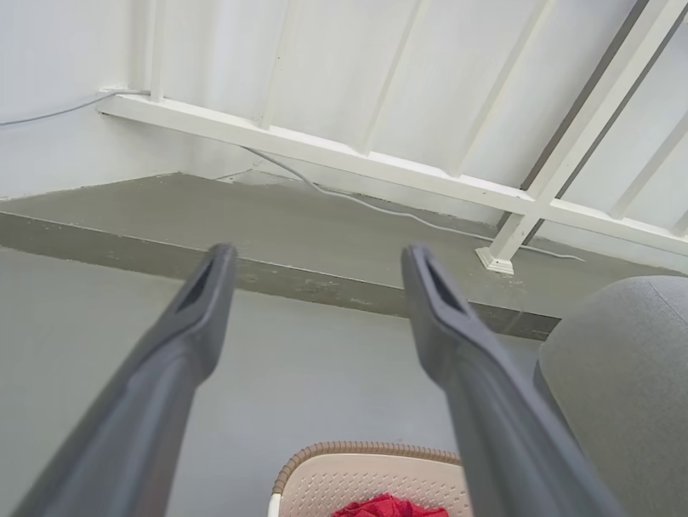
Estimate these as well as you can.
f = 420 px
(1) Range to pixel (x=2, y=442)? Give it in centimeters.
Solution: That's 44.2 cm.
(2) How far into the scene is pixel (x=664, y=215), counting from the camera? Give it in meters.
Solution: It's roughly 0.994 m from the lens.
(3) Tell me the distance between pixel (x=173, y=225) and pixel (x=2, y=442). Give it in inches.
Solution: Best guess: 15.4 in.
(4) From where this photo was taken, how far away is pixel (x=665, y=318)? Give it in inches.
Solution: I'd say 21.8 in.
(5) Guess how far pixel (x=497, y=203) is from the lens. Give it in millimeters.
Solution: It's about 854 mm away.
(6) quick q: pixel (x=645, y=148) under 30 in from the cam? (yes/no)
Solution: no
